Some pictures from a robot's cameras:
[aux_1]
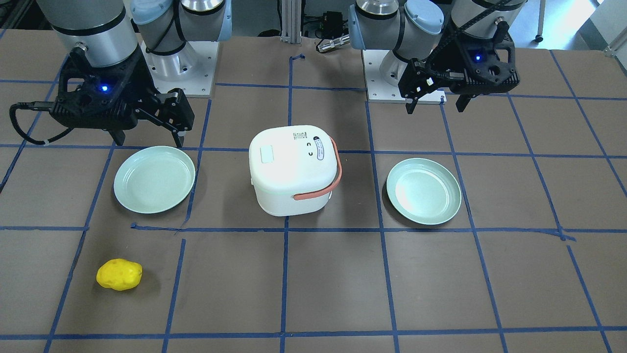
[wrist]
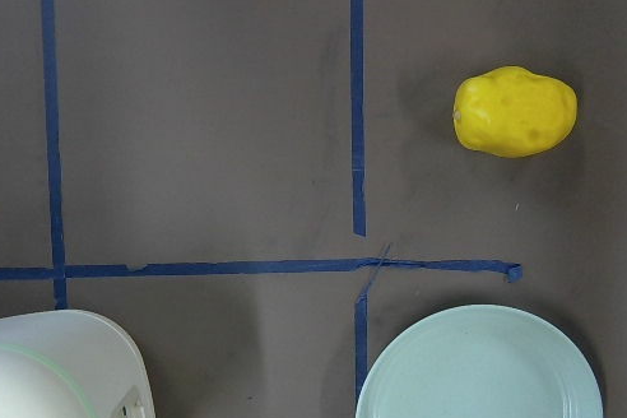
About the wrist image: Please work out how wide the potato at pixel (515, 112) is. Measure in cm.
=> About 6.5 cm.
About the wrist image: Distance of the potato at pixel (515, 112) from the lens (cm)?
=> Estimated at 41.9 cm.
